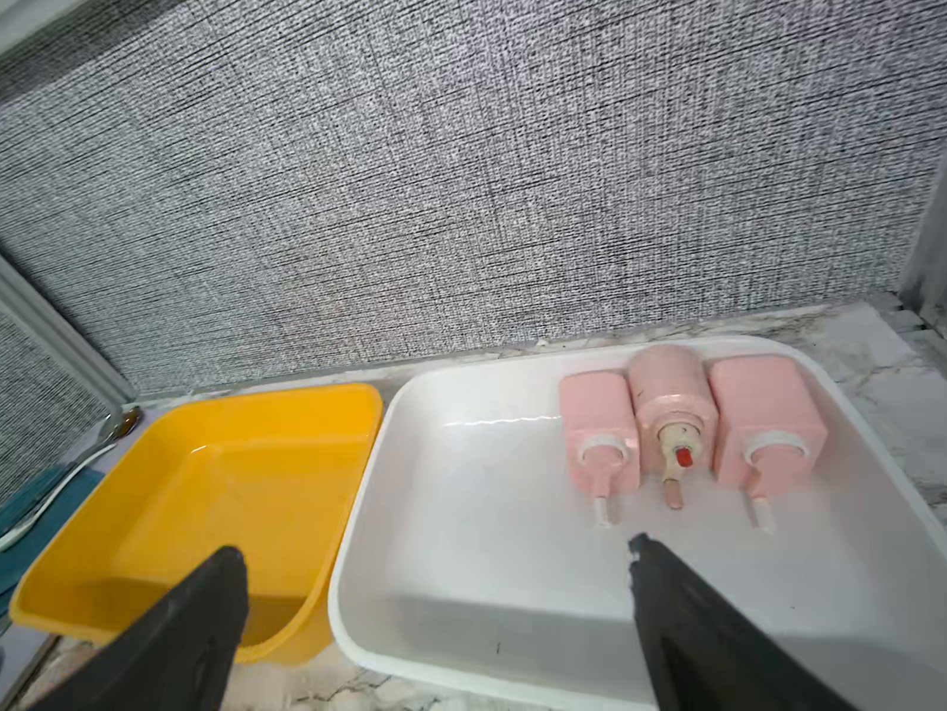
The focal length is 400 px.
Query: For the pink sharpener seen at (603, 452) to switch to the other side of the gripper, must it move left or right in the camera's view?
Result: left
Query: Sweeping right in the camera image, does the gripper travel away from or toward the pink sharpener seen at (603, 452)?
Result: toward
